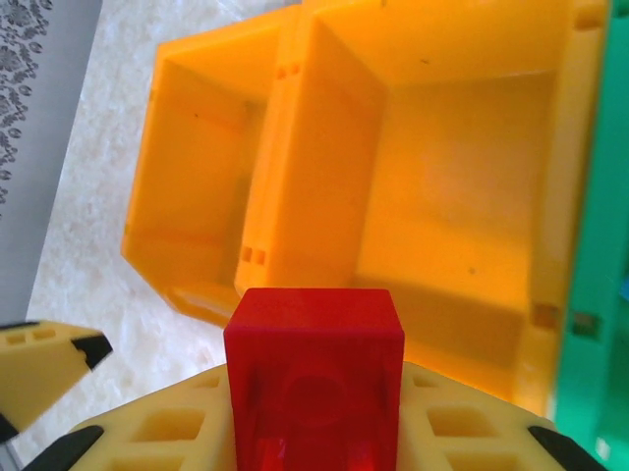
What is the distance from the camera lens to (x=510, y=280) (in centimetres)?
18.3

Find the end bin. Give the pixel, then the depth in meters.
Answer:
(197, 167), 0.268 meters

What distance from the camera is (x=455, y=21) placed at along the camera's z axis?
0.533 ft

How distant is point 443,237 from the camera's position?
20.5 centimetres

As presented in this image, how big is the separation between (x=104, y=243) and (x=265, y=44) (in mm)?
317

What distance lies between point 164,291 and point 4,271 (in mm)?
451

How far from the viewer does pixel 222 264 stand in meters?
0.301

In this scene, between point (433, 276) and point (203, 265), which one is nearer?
point (433, 276)

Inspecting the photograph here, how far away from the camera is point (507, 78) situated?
0.195 meters

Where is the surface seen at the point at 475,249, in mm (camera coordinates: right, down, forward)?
(81, 5, 195)

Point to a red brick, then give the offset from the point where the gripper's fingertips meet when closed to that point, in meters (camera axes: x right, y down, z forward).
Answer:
[314, 363], offset (-0.001, -0.013, -0.024)

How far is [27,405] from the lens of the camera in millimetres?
198

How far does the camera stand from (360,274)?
231mm

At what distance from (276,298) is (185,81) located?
0.223m

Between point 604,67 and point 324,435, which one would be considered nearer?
point 324,435

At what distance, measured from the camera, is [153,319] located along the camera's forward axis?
354 mm

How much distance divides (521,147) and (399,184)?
0.065 meters

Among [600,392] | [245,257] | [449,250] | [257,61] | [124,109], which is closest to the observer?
[600,392]

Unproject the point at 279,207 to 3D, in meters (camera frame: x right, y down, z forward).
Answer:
(-0.016, -0.014, 0.174)
